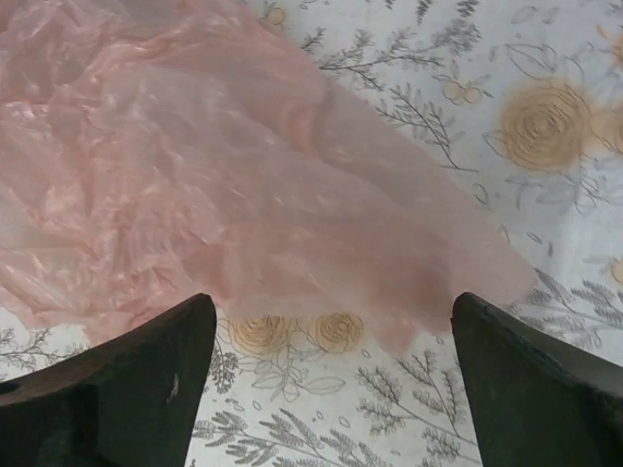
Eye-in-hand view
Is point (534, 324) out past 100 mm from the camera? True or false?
True.
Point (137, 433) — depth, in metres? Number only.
0.094
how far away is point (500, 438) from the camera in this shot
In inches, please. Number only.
4.2
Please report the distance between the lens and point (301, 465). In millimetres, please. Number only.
241
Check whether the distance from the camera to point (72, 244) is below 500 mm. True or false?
True.
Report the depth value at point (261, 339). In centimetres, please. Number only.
25.1
